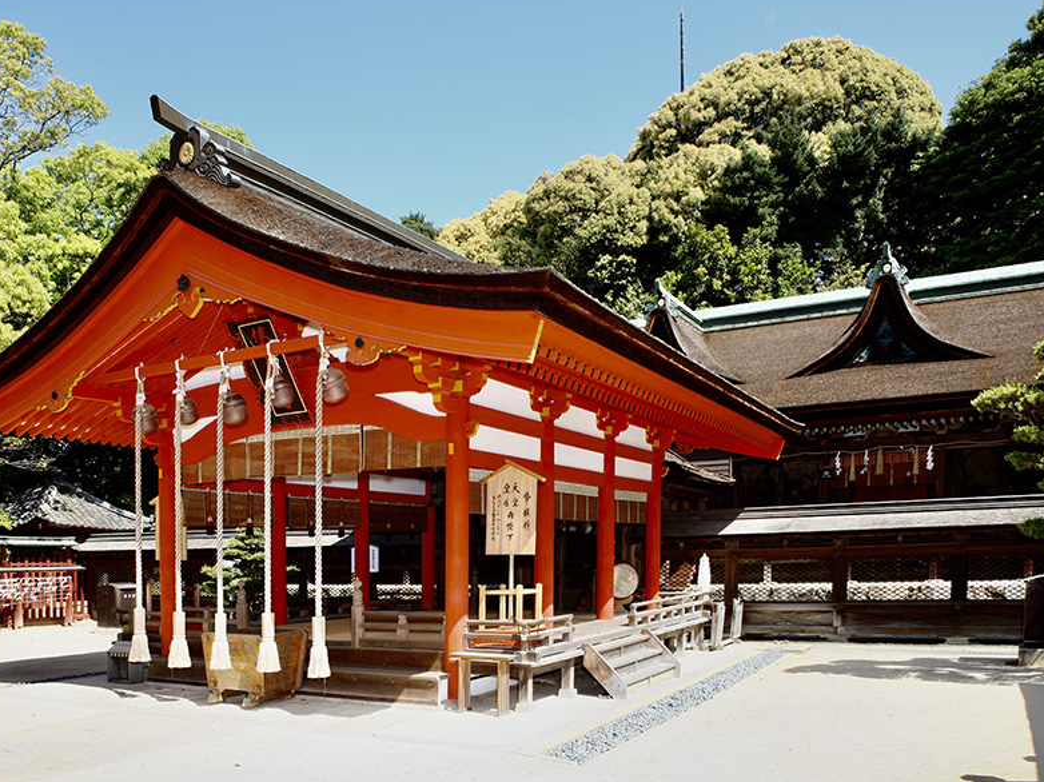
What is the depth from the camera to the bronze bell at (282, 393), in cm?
994.5
